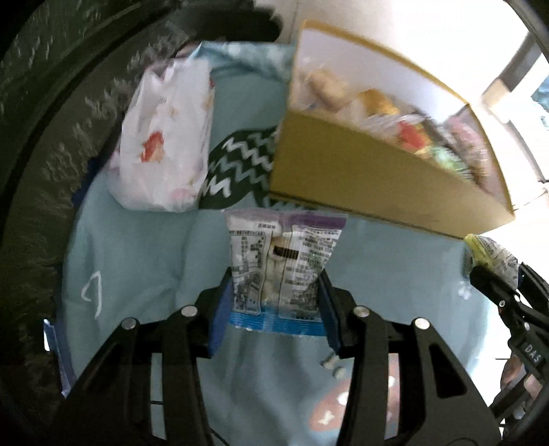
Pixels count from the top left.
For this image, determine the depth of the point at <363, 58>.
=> 231 mm
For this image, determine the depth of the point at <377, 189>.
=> 181 mm
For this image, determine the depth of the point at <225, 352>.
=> 182 mm
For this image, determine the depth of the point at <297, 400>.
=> 172 mm
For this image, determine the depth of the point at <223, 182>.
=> 231 mm
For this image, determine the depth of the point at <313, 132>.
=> 132 mm
